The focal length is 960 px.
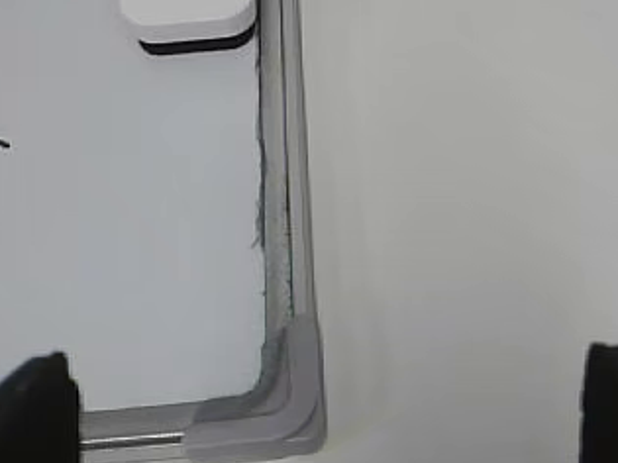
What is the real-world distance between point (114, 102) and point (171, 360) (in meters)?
0.134

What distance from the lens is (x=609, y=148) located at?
400 millimetres

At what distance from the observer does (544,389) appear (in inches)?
13.49

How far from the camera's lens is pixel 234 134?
416mm

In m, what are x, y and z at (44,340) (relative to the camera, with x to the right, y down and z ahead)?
(-0.100, 0.041, 0.370)

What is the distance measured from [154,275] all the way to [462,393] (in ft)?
0.420

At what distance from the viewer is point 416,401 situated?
346 mm

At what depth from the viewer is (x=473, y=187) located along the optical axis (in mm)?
396

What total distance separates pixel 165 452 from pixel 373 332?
8.7cm

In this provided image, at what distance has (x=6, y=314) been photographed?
378 mm

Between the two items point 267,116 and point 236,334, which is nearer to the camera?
point 236,334

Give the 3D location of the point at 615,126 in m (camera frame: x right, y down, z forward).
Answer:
(0.130, -0.045, 0.406)

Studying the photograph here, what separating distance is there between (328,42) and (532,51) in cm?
9.5

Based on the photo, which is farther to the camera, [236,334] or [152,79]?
[152,79]

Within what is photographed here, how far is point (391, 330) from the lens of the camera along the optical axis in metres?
0.363

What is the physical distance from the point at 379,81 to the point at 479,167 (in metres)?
0.067

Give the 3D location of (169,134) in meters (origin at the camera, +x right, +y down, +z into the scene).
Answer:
(-0.061, -0.042, 0.420)

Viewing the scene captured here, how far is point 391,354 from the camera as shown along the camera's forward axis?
35.7cm

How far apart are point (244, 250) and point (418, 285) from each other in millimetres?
70

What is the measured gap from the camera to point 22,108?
438mm
